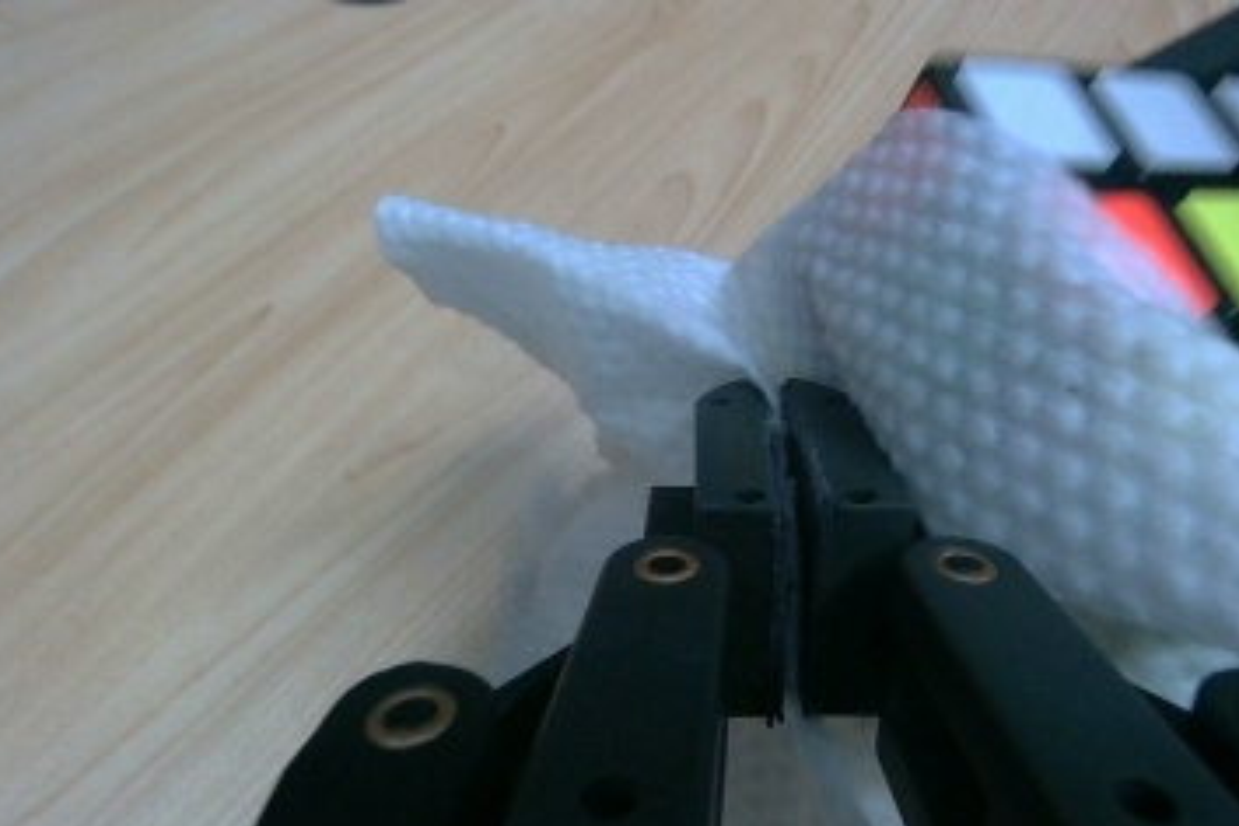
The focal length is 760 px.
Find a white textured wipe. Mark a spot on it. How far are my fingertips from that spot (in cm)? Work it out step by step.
Where the fingertips would meet: pixel (765, 471), depth: about 11.4 cm
White textured wipe: pixel (1212, 509), depth: about 5.6 cm
Forward = object depth - fingertip depth = 5.6 - 11.4 = -5.8 cm
Right of the fingertips: about 2.8 cm
Down from the fingertips: about -0.1 cm
Straight-line distance = sqrt(forward^2 + right^2 + down^2) = sqrt((-5.8)^2 + 2.8^2 + (-0.1)^2) = 6.4 cm
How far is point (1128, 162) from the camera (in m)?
0.078
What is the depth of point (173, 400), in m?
0.193
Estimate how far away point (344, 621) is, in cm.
16.7
